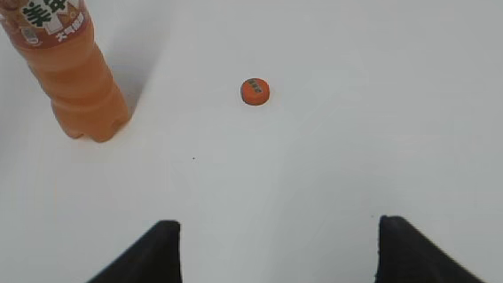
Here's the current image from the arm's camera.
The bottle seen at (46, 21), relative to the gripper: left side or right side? For the bottle seen at (46, 21), it's left.
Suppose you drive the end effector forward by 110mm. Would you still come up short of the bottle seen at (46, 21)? yes
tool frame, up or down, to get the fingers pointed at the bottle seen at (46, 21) It's up in the gripper's frame.
